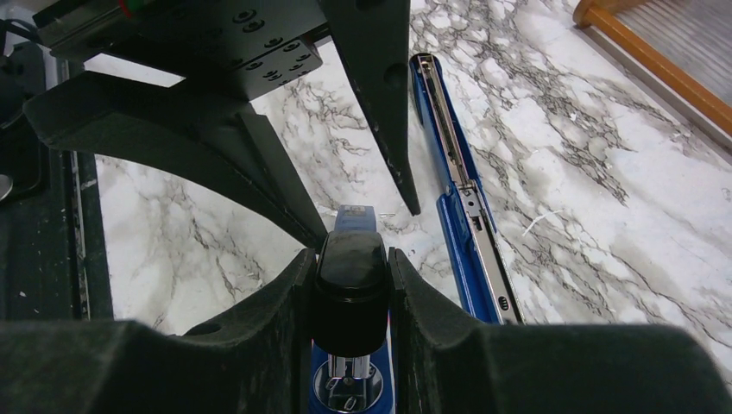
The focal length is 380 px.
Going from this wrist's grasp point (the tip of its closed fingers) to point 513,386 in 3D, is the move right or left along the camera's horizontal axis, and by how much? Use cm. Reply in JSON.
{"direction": "right", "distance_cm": 1.7}

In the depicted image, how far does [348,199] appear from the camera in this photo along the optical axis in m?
0.296

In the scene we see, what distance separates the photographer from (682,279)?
0.850 feet

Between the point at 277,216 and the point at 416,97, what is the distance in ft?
0.732

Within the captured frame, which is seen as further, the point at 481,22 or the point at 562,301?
the point at 481,22

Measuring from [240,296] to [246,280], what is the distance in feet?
0.038

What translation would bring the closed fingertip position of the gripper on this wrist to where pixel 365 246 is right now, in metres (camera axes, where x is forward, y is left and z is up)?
(0.008, -0.004, 0.003)

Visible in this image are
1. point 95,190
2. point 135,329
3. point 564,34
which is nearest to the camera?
point 135,329

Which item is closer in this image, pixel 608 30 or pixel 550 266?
pixel 550 266

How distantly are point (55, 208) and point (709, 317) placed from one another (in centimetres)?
48.7

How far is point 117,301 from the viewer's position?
0.260 meters

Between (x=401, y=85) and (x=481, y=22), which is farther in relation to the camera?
(x=481, y=22)

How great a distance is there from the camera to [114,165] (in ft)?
1.040

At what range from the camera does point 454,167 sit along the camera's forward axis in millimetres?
279

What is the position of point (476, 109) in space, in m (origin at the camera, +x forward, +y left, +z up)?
(0.338, -0.098, 0.090)

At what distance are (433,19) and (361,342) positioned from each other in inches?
14.96

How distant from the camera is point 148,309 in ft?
0.844

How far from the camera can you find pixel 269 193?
14.5 cm

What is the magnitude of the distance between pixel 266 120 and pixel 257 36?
62 mm

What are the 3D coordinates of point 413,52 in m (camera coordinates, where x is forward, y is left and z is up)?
(0.377, -0.046, 0.159)

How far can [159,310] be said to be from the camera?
25.6 cm

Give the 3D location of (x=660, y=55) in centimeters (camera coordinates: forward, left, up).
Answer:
(33.4, -26.4, 13.9)

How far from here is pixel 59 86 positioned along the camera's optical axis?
0.085m

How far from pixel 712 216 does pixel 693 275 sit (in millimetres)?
58

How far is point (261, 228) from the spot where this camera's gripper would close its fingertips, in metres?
0.155

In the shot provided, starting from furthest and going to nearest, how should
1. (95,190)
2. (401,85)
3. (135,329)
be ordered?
(95,190)
(401,85)
(135,329)

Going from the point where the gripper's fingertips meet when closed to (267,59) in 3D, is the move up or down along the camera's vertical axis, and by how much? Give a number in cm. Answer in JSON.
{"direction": "up", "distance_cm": 7.3}
